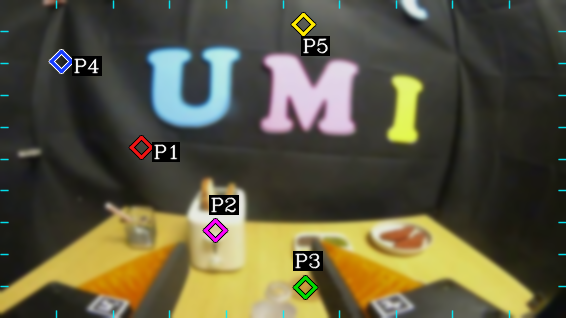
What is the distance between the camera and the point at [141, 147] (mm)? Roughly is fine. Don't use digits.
seven hundred thirty-nine millimetres
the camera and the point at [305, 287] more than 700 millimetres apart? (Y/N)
N
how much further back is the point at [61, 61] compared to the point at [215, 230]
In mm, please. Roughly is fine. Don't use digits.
one hundred forty-two millimetres
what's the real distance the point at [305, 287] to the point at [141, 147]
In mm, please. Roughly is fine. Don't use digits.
six hundred eighty-six millimetres
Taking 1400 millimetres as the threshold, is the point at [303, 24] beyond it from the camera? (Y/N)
N
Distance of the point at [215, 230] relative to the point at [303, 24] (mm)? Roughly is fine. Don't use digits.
eight hundred sixteen millimetres
